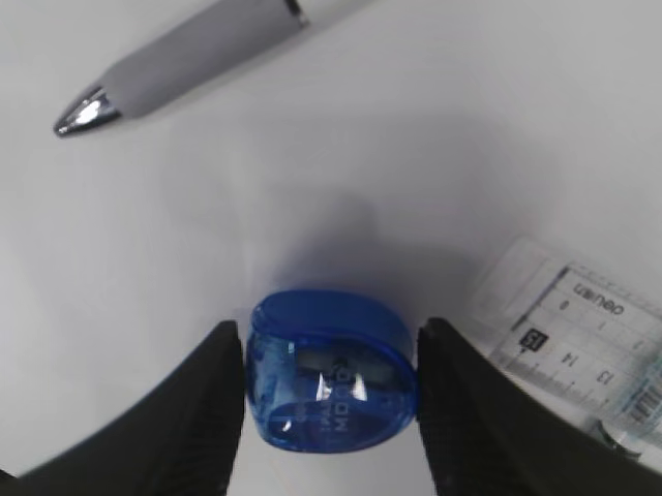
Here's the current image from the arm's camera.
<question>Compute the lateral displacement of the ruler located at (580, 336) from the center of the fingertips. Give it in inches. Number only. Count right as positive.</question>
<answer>2.2</answer>
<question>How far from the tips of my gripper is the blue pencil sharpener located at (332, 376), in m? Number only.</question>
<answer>0.014</answer>
